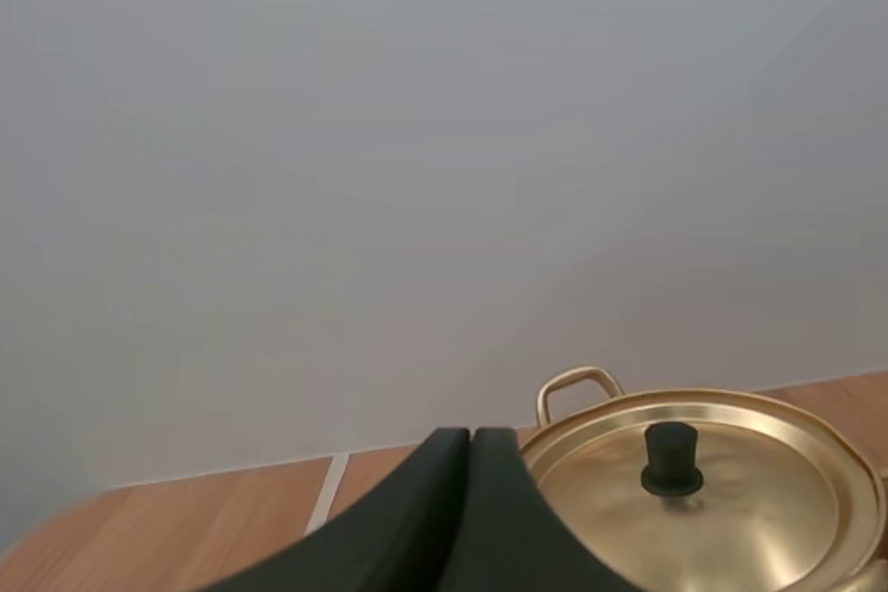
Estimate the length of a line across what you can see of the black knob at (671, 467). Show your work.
Physical size ≈ 3.1 cm
Opposite edges: (671, 422), (671, 495)
Size in the image = 495 - 422 = 73 px
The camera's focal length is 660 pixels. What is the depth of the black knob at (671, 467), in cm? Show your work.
Distance = focal length · physical size / size in the image = 660 · 3.1 / 73 = 28.0 cm
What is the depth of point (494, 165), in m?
0.44
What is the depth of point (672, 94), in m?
0.43
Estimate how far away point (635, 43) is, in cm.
41.9
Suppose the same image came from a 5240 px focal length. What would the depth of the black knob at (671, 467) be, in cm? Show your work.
Distance = focal length · physical size / size in the image = 5240 · 3.1 / 73 = 222.5 cm
